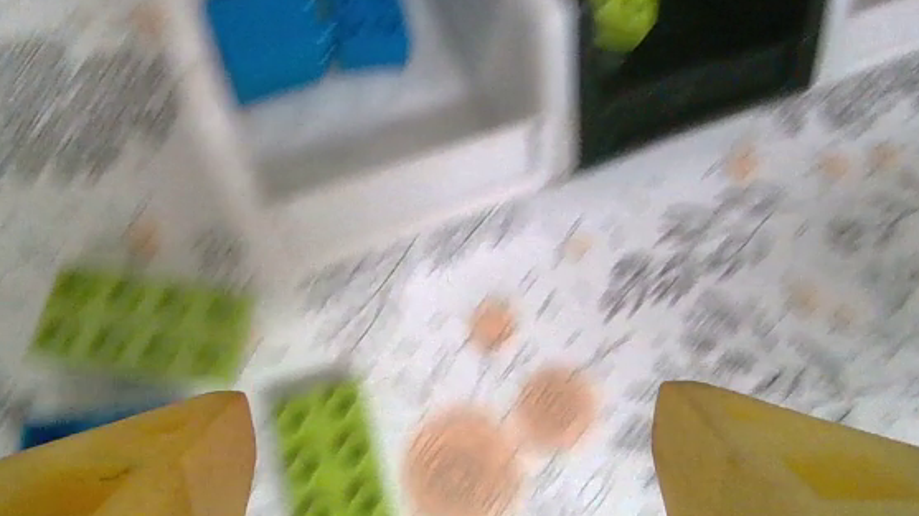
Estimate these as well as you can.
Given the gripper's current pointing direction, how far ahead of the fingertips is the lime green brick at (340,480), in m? 0.08 m.
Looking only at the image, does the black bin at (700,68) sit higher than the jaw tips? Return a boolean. True.
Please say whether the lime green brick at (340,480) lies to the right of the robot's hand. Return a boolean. False
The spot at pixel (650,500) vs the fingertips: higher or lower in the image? Lower.
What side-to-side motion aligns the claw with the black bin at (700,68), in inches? Right 4 in.
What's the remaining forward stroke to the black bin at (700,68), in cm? 18 cm.
